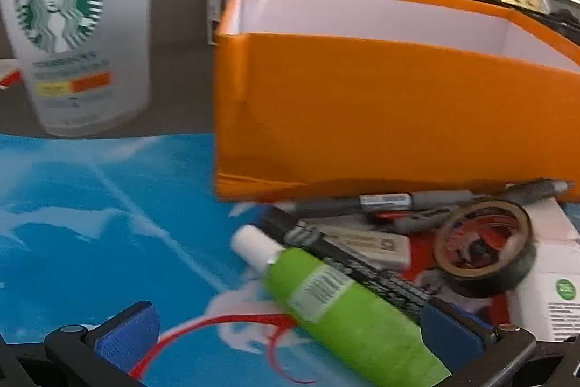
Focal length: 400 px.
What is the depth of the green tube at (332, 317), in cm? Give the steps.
Physical span: about 2.9 cm
Endpoints: (317, 339), (357, 283)
Span in the image = sqrt((357 - 317)^2 + (339 - 283)^2) = 69 px
Distance from the camera = focal length * physical span / span in the image = 400 * 2.9 / 69 = 16.8 cm
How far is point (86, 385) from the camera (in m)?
0.07
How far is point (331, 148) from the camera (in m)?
0.22
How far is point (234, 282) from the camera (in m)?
0.20
